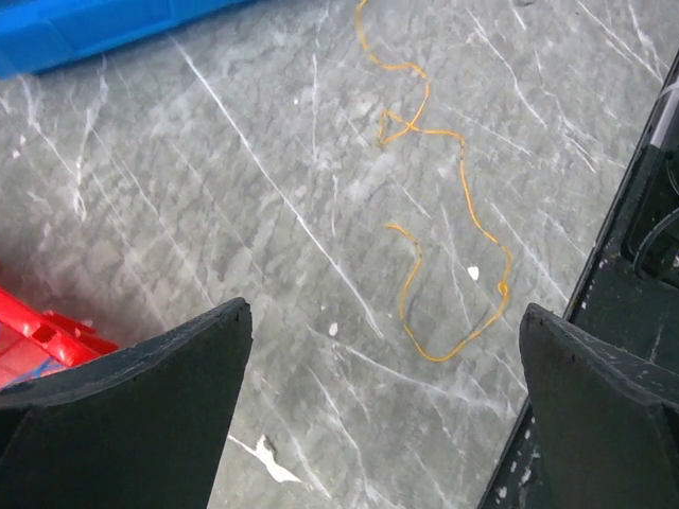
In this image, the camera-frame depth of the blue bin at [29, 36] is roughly 26 cm.
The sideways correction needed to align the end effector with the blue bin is 21 cm to the left.
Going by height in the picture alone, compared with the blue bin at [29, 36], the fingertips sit lower.
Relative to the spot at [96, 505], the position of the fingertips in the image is higher.
